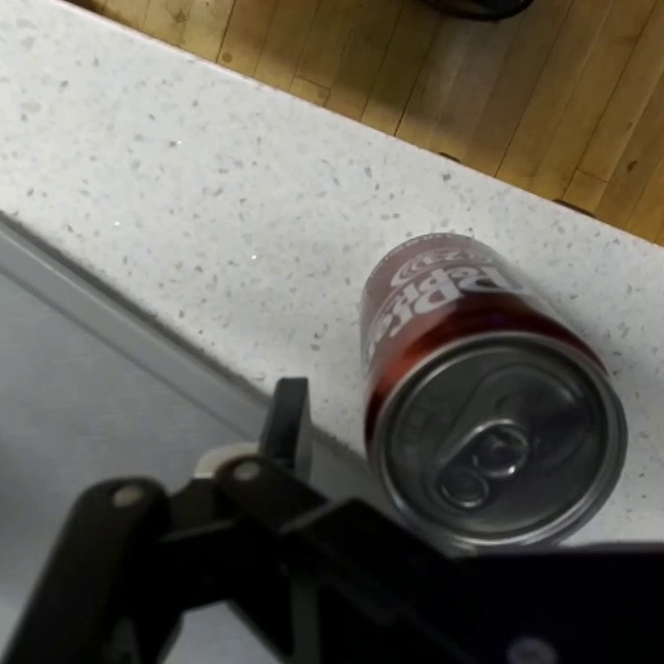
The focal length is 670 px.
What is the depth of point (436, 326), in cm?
14.5
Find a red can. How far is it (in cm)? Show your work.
Position in the image: (495, 416)
Edges: (367, 394), (610, 384)
Apparent size = √((610 − 367)² + (394 − 384)²) = 243 px
Physical size ≈ 5.1 cm
Distance from the camera = focal length × physical size ÷ apparent size = 670 × 5.1 ÷ 243 = 14.1 cm
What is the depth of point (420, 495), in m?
0.15
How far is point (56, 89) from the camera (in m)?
0.22
